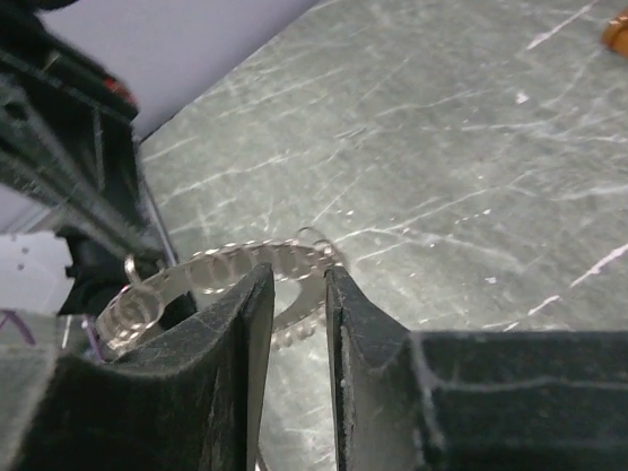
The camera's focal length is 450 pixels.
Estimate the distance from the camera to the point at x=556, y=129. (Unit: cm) It's 44.5 centimetres away.
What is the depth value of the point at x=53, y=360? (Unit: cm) I'd estimate 3.5 centimetres.
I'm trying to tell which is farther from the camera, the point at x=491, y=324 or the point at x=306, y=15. The point at x=306, y=15.
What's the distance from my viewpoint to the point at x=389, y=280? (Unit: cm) 45.9 centimetres.
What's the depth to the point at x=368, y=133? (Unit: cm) Its depth is about 52.7 centimetres.
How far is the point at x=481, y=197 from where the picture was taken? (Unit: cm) Its depth is about 45.1 centimetres.
